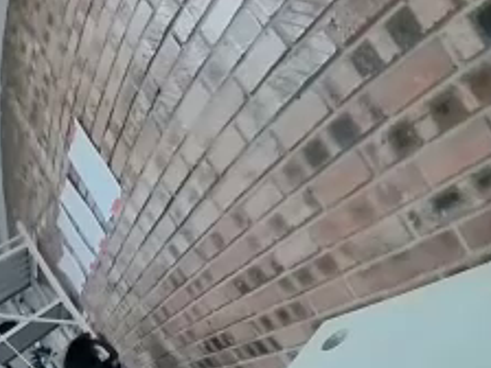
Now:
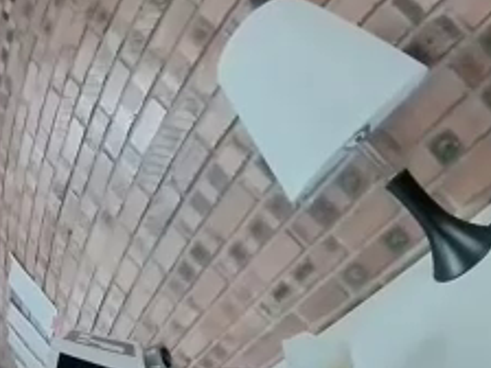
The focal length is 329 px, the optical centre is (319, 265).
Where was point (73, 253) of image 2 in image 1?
[157, 118]
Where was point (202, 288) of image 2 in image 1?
[332, 177]
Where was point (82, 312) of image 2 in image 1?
[153, 193]
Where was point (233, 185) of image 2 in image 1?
[423, 42]
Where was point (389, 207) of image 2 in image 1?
out of view
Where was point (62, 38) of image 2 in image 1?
out of view
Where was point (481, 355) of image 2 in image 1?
out of view
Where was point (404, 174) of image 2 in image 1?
out of view
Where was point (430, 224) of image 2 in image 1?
out of view
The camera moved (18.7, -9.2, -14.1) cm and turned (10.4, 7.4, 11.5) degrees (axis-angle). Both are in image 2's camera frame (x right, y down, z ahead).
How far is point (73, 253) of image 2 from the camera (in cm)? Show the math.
Match in image 1: (157, 118)
Lens distortion: too large to triangulate
Depth by eye ≈ 81.1 cm
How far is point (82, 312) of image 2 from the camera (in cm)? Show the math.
Match in image 1: (153, 193)
Lens distortion: too large to triangulate
Depth by eye ≈ 91.9 cm
